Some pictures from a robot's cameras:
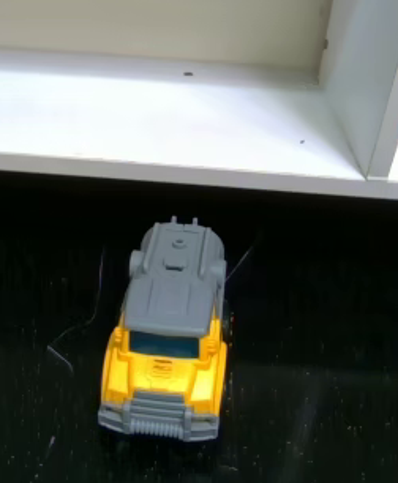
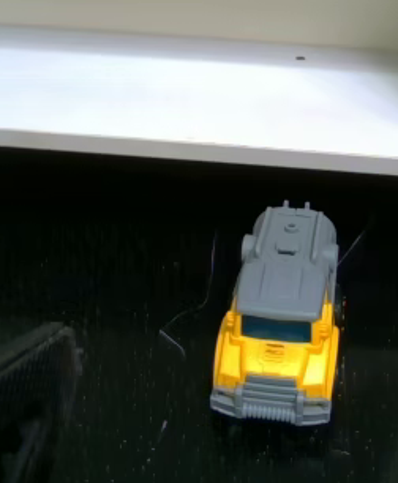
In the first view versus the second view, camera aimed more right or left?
Right
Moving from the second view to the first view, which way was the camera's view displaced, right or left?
Right
